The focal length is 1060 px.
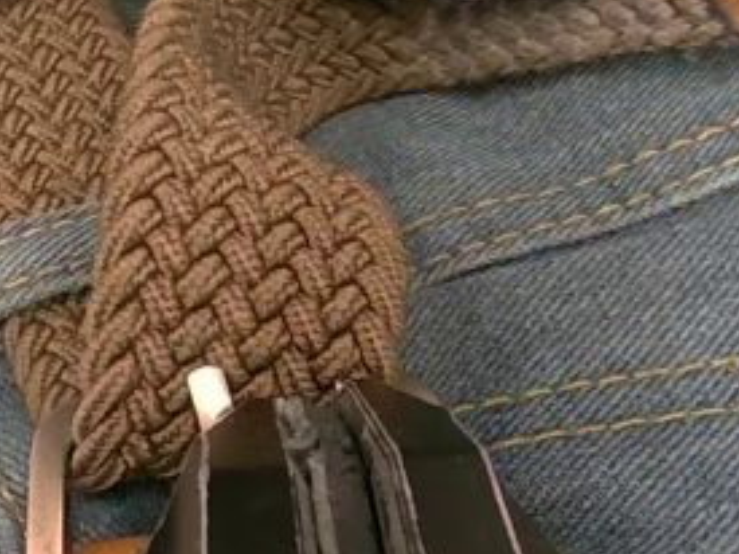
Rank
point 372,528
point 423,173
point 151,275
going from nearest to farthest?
1. point 372,528
2. point 151,275
3. point 423,173

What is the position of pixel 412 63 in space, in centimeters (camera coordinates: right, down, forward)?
(0.5, -2.7, 13.9)

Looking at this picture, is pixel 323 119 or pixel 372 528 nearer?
pixel 372 528

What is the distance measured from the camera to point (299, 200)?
102 mm

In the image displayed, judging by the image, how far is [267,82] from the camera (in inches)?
5.13

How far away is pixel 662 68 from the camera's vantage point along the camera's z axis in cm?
14.0

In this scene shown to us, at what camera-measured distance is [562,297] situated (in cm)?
11.8

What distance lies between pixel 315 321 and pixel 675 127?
0.193 ft

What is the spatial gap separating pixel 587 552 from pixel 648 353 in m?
0.023

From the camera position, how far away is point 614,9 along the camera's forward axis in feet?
0.436

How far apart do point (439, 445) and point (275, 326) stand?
0.026 meters

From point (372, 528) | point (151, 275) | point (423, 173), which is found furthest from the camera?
point (423, 173)

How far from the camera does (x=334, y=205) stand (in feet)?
0.336

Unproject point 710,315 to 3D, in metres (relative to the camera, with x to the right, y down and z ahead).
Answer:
(0.035, 0.004, 0.113)

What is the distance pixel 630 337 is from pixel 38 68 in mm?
81

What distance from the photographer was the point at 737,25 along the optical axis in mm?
133

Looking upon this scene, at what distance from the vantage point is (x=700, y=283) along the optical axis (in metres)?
0.117

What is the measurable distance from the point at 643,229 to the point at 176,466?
0.060 meters

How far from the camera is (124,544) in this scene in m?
0.091

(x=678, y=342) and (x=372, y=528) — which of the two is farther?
(x=678, y=342)

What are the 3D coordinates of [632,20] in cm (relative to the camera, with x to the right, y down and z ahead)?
(3.2, -3.1, 13.4)

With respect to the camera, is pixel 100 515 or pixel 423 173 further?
pixel 423 173
